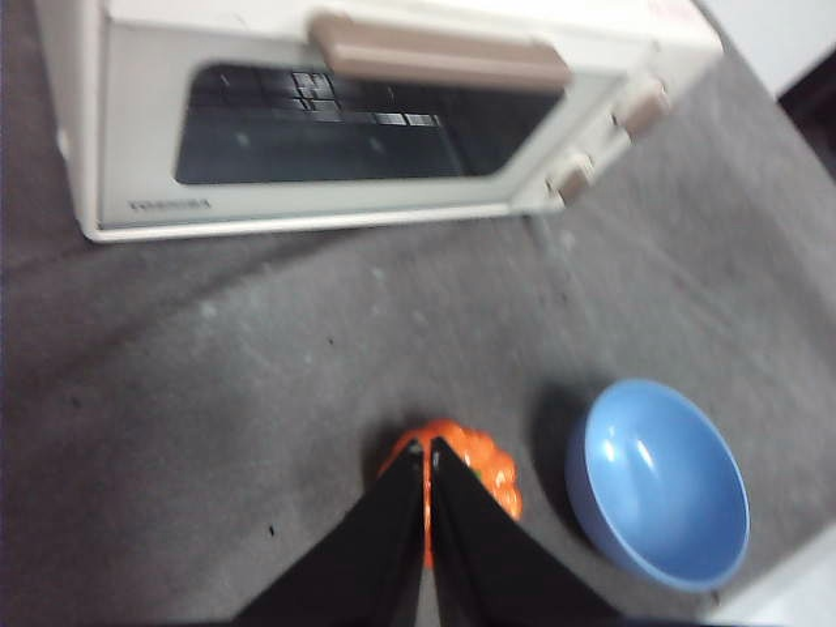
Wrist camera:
Right or left? Which way must the bowl @ column 655, row 482 be moved for it to appear horizontally centred in the photo?
Options: left | right
left

In terms of width, is the bowl @ column 655, row 482 smaller than 20cm?
Options: Yes | No
Yes

Looking at this image, is the pumpkin placed to the right or the left of the bowl @ column 655, row 482?
Options: left | right
left

